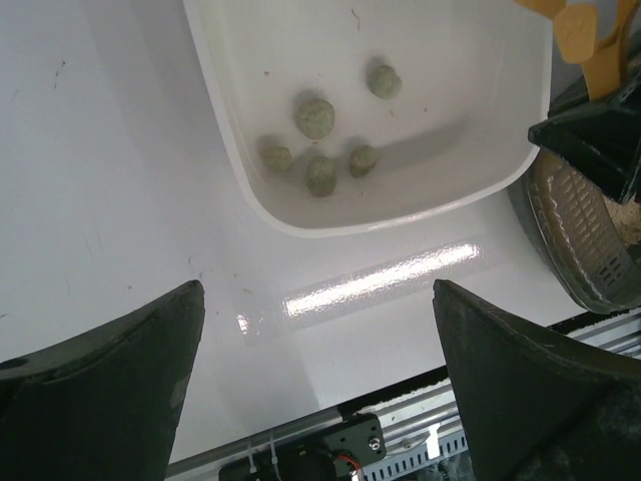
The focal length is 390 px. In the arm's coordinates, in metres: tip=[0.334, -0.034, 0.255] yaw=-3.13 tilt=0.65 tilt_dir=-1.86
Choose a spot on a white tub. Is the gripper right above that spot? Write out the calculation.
White tub: at (451, 81)
Going straight down, the gripper lands at: (272, 210)
Error right in the picture ≈ 0.188 m
Error up in the picture ≈ 0.110 m
Picture right, in the arm's axes = (cos(yaw), sin(yaw)) = (cos(-3.13), sin(-3.13)) = (-1.000, -0.012)
Picture up, in the arm's axes = (-sin(yaw), cos(yaw)) = (0.012, -1.000)
Move = error right × picture right + error up × picture up = 0.188 × (-1.000, -0.012) + 0.110 × (0.012, -1.000) = (-0.187, -0.112) m
Target = tip + move = (0.334, -0.034) + (-0.187, -0.112) = (0.147, -0.146) m
Length of the move = √((-0.187)² + (-0.112)²) = 0.218 m
Lined up (within 0.02 m)? 0.218 ≥ 0.02, so no
